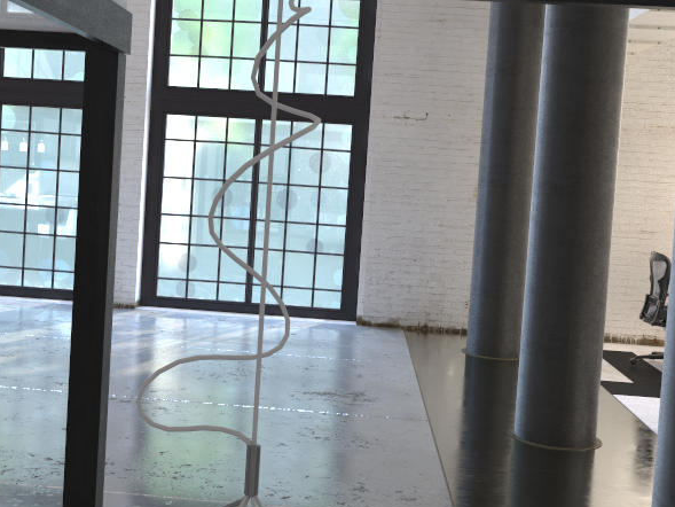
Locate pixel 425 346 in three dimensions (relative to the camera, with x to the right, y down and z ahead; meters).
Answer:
(0.86, 0.92, 10.14)

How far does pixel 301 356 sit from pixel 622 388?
2.76 meters

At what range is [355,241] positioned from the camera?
1142 cm

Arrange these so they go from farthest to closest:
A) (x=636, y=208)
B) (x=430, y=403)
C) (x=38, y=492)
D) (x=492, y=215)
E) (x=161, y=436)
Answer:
(x=636, y=208), (x=492, y=215), (x=430, y=403), (x=161, y=436), (x=38, y=492)

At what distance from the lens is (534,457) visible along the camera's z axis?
6.45 m

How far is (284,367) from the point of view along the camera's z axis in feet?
28.3

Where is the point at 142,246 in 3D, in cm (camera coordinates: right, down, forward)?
(-222, -8, 1145)

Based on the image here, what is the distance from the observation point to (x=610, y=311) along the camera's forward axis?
11.2 meters

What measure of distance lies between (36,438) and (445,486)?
241 cm

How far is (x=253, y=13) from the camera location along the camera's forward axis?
11.3 metres

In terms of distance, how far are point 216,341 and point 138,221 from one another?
2.22m

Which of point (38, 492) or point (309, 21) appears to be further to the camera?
point (309, 21)

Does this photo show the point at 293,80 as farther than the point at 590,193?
Yes

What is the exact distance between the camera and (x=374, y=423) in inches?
274

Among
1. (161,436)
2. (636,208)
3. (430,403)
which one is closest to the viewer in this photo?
(161,436)

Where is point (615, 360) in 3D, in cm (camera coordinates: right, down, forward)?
(270, 104, 1012)

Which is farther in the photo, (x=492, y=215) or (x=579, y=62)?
(x=492, y=215)

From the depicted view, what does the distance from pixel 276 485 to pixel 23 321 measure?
17.3 ft

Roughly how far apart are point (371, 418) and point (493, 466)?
1.18 m

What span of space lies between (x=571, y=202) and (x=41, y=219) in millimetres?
6959

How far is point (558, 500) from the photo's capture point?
563 cm

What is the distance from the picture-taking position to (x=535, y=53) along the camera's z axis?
9.60 meters

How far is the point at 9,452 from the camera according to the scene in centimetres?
569
